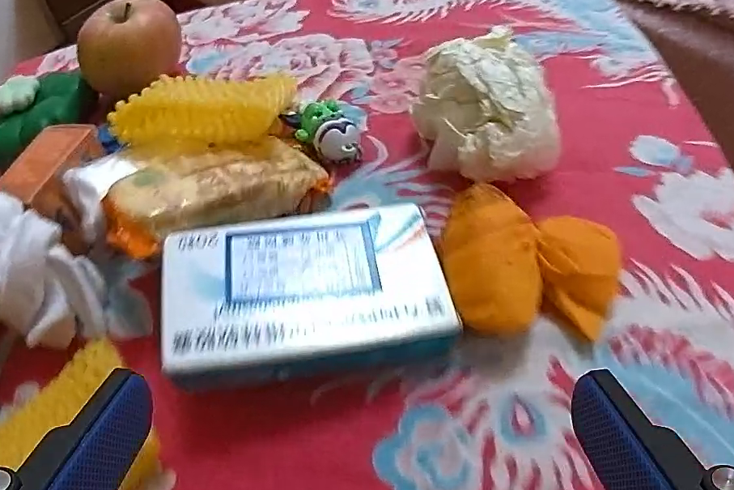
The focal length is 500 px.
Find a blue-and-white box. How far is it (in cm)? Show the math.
Position in the image: (305, 291)
Endpoints: (160, 315), (443, 277)
Size in pixels = √((443 − 160)² + (315 − 277)²) = 286 px
True size ≈ 8.9 cm
Depth = focal length × true size ÷ size in pixels = 500 × 8.9 ÷ 286 = 15.6 cm
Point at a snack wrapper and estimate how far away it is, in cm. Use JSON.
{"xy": [208, 185], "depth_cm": 18.0}
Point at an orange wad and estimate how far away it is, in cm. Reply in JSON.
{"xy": [523, 274], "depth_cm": 15.1}
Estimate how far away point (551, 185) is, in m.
0.20
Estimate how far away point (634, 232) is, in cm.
17.9
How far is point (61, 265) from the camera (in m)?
0.17
